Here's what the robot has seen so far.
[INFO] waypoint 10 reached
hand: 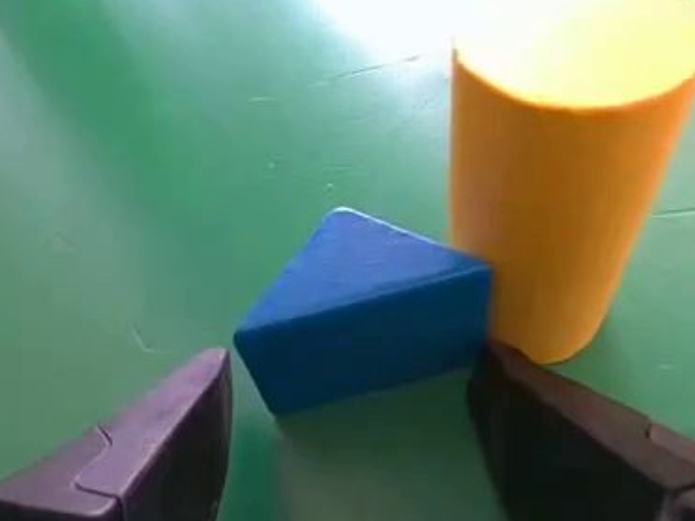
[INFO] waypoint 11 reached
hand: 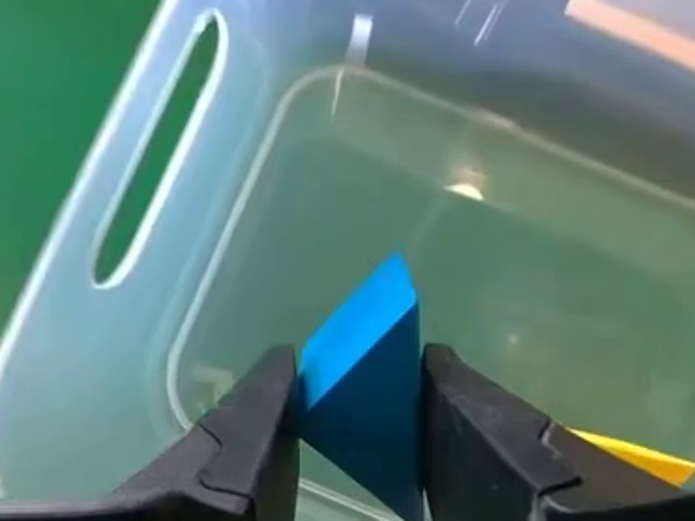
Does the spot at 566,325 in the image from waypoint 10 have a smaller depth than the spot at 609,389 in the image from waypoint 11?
yep
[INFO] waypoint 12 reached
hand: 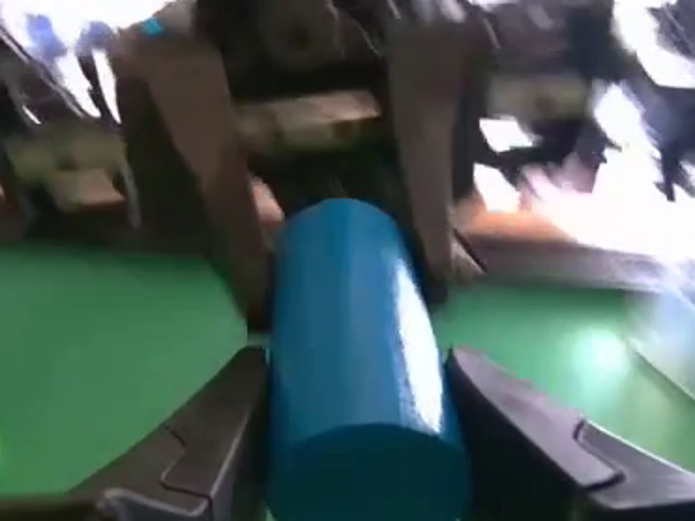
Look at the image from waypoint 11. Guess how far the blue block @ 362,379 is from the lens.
approximately 90 mm
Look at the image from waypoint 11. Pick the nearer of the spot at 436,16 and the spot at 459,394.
the spot at 459,394
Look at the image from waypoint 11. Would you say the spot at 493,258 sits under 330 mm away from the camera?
yep
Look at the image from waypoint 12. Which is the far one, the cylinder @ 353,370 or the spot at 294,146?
the spot at 294,146
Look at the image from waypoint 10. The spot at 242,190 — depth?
approximately 148 mm
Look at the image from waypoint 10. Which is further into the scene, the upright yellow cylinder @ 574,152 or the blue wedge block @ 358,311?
the blue wedge block
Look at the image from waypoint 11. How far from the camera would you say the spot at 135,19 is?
approximately 190 mm
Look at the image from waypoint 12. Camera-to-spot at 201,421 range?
approximately 74 mm
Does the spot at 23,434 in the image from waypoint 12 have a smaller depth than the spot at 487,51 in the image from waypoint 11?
nope
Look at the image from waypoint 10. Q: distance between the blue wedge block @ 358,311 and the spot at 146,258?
approximately 65 mm
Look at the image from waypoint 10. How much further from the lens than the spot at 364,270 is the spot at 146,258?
approximately 40 mm
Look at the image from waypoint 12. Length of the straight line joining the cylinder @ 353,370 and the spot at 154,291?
approximately 358 mm
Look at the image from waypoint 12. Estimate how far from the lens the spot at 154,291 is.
approximately 416 mm
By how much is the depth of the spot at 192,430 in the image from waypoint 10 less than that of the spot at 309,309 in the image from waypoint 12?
20 mm
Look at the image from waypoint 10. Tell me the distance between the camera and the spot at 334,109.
approximately 162 mm
